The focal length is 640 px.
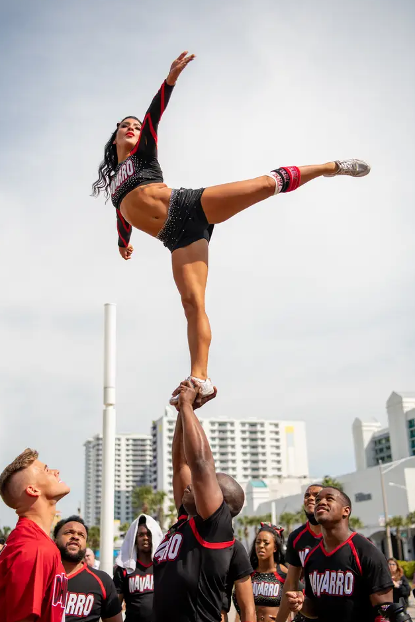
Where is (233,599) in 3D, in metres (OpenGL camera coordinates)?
(0.27, -2.91, -6.47)

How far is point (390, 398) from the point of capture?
242 feet

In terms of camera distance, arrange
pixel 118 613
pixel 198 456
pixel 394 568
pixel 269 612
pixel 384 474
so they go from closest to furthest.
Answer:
pixel 198 456 < pixel 118 613 < pixel 269 612 < pixel 394 568 < pixel 384 474

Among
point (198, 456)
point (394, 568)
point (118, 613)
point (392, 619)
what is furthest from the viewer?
point (394, 568)

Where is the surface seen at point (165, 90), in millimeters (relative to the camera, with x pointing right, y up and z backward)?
(-321, 1697, -4897)

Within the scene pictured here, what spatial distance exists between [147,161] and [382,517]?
53126 millimetres

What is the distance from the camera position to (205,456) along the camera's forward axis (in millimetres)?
3856

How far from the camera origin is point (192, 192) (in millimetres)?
4956

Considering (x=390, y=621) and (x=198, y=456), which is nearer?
(x=198, y=456)

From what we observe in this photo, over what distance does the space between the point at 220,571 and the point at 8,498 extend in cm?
148

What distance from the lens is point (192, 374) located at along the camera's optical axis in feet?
15.0

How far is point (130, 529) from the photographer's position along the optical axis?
7892 mm

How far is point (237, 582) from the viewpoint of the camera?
15.7 ft

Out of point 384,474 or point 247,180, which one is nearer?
point 247,180

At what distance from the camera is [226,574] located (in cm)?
424

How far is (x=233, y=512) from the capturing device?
13.8 feet

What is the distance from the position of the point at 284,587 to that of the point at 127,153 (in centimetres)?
459

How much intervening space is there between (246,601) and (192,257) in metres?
2.65

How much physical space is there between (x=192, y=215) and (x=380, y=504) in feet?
176

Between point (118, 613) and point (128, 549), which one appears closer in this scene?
point (118, 613)

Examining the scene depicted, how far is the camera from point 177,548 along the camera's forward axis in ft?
13.0

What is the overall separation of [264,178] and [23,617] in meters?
3.39

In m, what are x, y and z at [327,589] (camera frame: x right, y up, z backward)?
(0.99, -2.30, -5.28)
